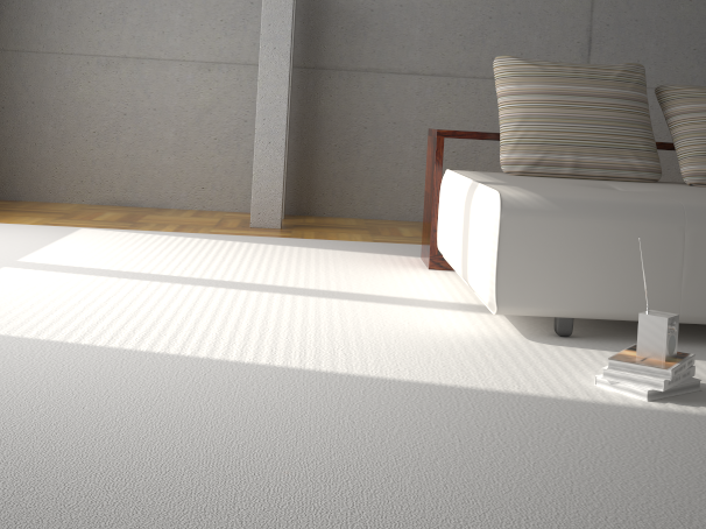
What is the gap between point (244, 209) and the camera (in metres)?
7.61

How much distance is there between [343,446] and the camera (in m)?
2.46

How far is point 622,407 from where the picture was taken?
2925 mm

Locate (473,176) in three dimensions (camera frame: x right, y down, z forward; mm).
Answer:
(545, -397, 4639)

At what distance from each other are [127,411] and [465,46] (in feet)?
17.8

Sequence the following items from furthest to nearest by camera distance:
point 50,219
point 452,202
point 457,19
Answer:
1. point 457,19
2. point 50,219
3. point 452,202

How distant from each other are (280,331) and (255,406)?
916 millimetres

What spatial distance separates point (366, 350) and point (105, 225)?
3.36m

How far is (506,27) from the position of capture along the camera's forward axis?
748 cm

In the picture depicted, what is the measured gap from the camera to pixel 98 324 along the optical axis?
3.60 m

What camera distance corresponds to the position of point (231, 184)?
24.9 feet

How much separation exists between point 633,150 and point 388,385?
2453mm

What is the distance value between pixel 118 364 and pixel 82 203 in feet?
15.5

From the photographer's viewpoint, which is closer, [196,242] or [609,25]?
[196,242]

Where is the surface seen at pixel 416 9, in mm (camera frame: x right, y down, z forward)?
(469, -1872, 7438)

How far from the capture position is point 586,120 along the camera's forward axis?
494cm

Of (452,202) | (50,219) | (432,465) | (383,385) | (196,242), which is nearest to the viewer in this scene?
(432,465)

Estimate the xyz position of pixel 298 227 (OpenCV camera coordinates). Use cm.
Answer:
(-36, -24, 683)

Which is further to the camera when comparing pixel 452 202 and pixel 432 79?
pixel 432 79

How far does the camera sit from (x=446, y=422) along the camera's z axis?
2.69 m

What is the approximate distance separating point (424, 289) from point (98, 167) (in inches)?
145

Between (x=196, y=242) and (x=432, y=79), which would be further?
(x=432, y=79)

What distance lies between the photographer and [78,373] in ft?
9.71
